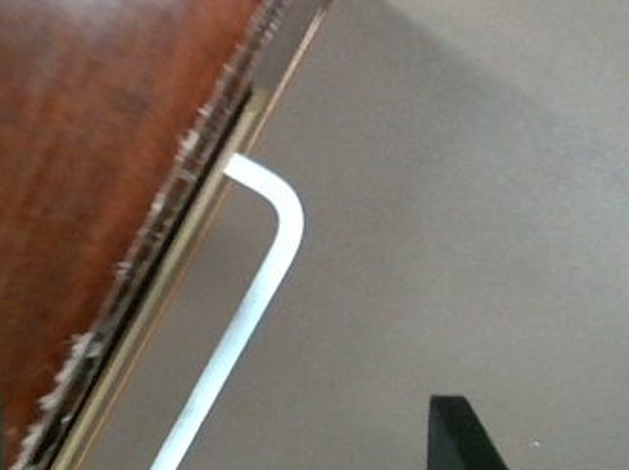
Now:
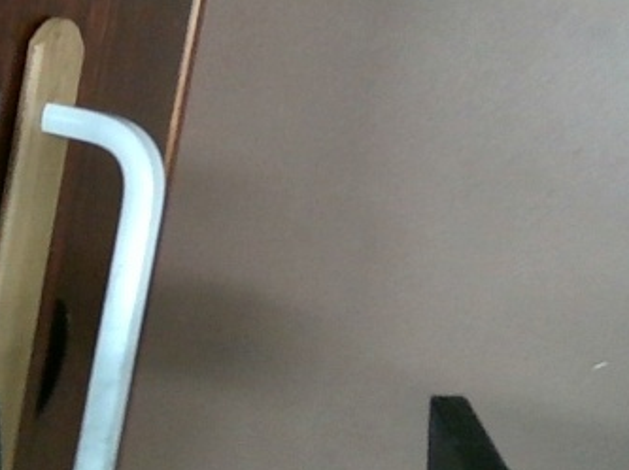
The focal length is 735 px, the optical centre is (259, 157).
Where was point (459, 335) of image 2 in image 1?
[432, 387]
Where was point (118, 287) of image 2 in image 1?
[248, 312]
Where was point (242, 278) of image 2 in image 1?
hidden
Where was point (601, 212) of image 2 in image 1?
[576, 322]
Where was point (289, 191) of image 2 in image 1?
[329, 228]
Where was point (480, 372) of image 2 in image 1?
hidden
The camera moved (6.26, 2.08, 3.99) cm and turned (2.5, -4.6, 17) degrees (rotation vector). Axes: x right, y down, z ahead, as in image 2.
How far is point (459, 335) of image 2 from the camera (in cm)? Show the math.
Same point in image 1: (432, 387)
Lens distortion: small
With the camera's turn undone = (432, 387) rotated by (-2.5, 4.6, -17) degrees = (565, 356)
Shift in x = 565 - 459 = 106 px
Pixels from centre = 565 - 259 = 306 px
Depth = (focal length * move right - pixels from centre * move ahead) / shift = (735 * 6.26 - 306 * 3.99) / 106 = (4601.1 - 1220.94) / 106 = 3380.16 / 106 = 31.9 cm
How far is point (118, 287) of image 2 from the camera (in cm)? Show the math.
Same point in image 1: (248, 312)
Lens distortion: small
With the camera's turn undone = (248, 312) rotated by (-2.5, 4.6, -17) degrees = (358, 334)
Shift in x = 358 - 118 = 240 px
Pixels from centre = 358 - 259 = 99 px
Depth = (focal length * move right - pixels from centre * move ahead) / shift = (735 * 6.26 - 99 * 3.99) / 240 = (4601.1 - 395.01) / 240 = 4206.09 / 240 = 17.5 cm
